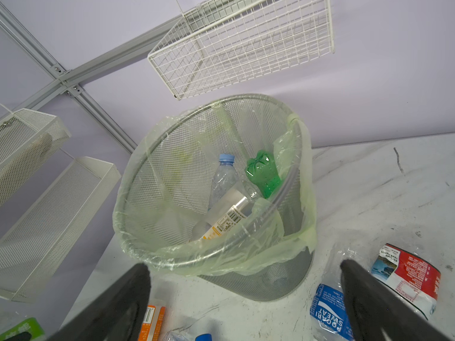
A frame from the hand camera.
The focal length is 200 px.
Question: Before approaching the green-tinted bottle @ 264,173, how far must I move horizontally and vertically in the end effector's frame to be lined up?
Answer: Right 3.7 cm and down 10.1 cm.

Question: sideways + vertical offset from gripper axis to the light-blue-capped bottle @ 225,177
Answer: Left 3.8 cm and down 14.0 cm.

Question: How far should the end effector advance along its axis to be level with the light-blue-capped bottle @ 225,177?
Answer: 30.4 cm.

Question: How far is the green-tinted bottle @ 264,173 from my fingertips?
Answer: 27.8 cm.

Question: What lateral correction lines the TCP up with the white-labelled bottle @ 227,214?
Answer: Left 2.6 cm.

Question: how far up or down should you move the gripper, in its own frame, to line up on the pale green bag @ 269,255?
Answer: Down 7.9 cm.

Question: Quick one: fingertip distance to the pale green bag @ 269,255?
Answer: 11.0 cm.

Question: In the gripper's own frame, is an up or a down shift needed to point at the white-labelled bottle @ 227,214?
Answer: Down.

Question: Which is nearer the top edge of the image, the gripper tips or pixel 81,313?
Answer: The gripper tips.

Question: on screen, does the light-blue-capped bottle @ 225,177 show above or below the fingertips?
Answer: Above.

